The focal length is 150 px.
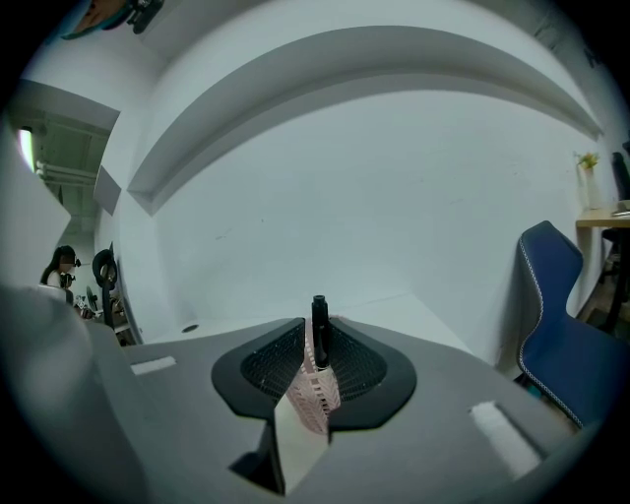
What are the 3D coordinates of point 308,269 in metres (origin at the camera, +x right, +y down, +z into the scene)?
(-0.018, 0.056, 0.385)

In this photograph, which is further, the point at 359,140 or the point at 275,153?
the point at 275,153

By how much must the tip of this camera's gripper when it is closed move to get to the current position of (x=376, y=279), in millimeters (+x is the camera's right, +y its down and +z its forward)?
(159, 24, 242)

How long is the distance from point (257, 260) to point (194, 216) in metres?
0.35

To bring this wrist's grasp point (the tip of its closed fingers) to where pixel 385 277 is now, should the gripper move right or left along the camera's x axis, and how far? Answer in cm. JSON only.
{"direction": "right", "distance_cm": 18.1}

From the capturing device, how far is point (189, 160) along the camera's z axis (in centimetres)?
49.2

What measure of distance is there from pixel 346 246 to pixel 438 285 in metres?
0.27

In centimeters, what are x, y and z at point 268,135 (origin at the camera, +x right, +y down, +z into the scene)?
(-15.1, -36.1, 39.7)

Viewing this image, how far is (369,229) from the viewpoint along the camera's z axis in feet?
1.14

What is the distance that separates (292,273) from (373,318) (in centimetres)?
23.0

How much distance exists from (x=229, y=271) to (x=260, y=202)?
245mm

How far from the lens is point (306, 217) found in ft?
1.25

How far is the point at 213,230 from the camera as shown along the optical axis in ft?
1.50

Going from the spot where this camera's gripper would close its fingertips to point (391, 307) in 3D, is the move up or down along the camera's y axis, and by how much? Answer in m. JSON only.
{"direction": "down", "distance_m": 0.080}

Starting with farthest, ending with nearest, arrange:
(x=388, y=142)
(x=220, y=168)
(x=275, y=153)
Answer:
(x=220, y=168) → (x=275, y=153) → (x=388, y=142)

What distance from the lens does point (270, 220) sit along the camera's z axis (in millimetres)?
404

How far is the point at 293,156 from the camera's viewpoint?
381mm

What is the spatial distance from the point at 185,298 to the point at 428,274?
0.91 meters

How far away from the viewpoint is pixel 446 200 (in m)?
0.30

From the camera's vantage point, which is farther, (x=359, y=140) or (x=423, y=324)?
(x=359, y=140)

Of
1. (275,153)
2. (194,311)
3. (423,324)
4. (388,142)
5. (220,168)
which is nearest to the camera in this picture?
(423,324)

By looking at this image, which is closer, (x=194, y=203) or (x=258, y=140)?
(x=258, y=140)

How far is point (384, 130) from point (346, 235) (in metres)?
0.31

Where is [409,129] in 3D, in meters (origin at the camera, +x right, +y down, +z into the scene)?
(0.259, -0.328, 0.304)

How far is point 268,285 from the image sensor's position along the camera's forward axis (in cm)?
41.5

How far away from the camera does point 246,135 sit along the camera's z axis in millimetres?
415

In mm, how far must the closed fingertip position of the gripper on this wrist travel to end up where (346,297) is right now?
285
